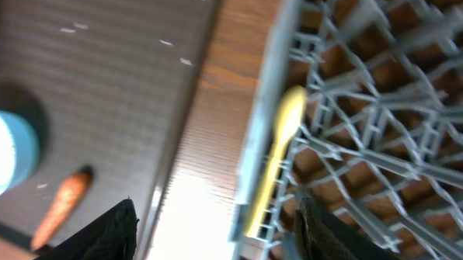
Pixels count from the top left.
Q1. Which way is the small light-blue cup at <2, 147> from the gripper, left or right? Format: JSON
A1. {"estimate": "left"}

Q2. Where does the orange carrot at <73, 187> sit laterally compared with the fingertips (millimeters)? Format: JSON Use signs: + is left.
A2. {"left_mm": 167}

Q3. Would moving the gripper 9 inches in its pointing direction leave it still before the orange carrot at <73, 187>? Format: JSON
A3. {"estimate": false}

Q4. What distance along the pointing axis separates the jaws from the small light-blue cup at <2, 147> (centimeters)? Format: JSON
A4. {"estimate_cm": 21.6}

